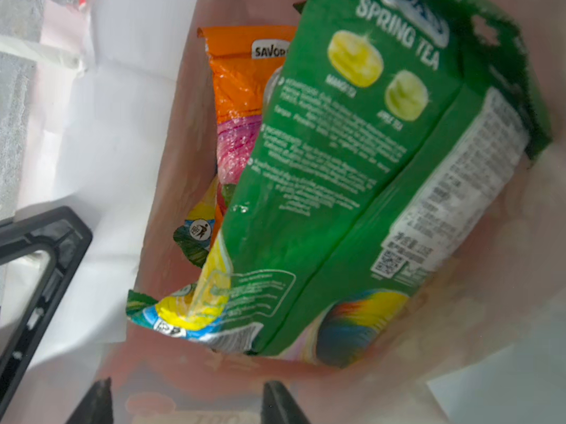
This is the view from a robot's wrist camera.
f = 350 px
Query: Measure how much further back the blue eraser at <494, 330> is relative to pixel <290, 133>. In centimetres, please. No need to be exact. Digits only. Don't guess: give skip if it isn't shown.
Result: skip
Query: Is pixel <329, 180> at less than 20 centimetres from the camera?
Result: Yep
